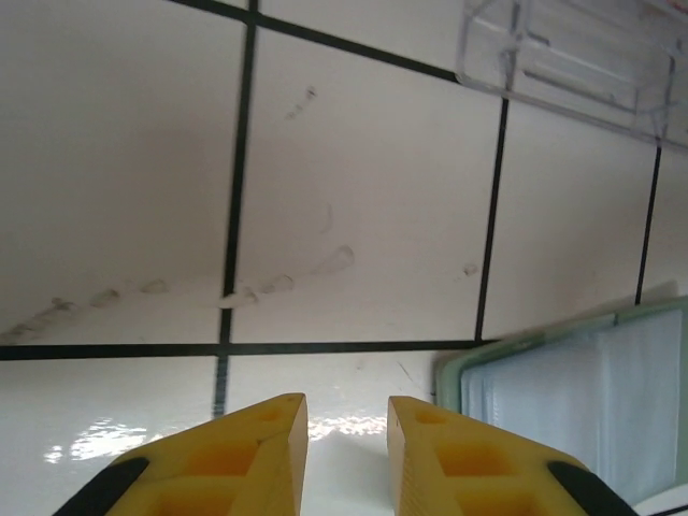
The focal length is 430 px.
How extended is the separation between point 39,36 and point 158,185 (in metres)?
0.045

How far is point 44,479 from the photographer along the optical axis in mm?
115

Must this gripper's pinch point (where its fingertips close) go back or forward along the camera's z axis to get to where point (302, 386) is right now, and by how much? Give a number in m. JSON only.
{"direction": "forward", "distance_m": 0.049}

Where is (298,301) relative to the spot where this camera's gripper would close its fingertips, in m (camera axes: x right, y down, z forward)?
(-0.016, -0.021, 0.046)

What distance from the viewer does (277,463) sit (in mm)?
63

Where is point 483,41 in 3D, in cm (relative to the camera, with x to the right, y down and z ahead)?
(5.3, -8.2, 15.8)

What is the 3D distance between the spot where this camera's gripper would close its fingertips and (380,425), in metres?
0.069

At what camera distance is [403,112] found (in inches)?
5.82

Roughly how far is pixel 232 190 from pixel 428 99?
0.077 meters

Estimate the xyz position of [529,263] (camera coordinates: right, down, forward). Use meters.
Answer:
(0.079, 0.001, 0.178)

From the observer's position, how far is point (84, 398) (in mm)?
117

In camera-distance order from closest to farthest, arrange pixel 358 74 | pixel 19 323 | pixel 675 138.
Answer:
pixel 19 323 < pixel 358 74 < pixel 675 138

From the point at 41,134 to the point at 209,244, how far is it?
0.164 ft

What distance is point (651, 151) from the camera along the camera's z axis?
203 millimetres

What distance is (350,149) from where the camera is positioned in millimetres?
142

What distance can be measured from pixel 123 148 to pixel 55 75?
0.023 m

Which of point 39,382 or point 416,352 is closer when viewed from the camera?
point 39,382

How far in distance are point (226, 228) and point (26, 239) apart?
0.166 ft

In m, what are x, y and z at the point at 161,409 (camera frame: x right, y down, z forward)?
(-0.054, 0.044, 0.125)

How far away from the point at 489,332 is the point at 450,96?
9.4 cm

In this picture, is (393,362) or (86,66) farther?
(393,362)

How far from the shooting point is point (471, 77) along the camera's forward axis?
0.517 ft

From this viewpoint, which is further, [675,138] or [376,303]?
[675,138]

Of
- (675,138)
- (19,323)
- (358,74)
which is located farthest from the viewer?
(675,138)

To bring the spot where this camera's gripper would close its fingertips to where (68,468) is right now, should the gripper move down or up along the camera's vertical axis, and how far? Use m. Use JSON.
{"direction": "down", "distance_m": 0.024}

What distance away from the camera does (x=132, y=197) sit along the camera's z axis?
0.384 feet

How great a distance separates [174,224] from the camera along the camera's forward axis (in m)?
0.122
